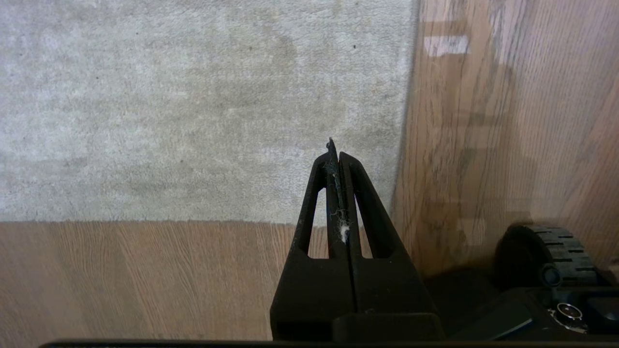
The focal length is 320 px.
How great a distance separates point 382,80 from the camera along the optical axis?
0.429 m

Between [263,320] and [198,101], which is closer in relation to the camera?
[198,101]

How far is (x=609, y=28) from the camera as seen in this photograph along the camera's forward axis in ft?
1.323

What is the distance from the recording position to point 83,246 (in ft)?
1.899

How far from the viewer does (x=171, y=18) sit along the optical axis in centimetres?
40.9

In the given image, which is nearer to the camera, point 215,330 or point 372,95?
point 372,95

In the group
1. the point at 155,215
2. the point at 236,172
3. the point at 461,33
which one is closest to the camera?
the point at 461,33

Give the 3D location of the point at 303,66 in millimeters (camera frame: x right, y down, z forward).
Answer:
(-6, -151, 429)

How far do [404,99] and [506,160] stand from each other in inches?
7.70

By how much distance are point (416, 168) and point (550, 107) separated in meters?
0.206

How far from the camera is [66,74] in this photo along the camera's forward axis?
444mm

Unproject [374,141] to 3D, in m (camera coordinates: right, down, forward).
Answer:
(0.097, -0.052, 0.461)

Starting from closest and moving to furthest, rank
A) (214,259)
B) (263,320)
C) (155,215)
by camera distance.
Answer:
1. (155,215)
2. (214,259)
3. (263,320)

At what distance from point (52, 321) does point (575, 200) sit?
103.6cm

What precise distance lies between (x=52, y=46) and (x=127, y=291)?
451 millimetres

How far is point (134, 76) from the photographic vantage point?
44.1cm

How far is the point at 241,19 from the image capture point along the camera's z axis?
0.408 metres

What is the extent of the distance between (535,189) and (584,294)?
183 mm

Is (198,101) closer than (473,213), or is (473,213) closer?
(198,101)

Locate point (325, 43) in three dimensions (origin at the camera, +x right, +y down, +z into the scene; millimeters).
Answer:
(23, -178, 416)

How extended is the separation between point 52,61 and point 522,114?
677 millimetres

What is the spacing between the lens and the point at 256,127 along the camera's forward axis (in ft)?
1.524

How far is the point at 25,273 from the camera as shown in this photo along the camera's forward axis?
0.613 metres
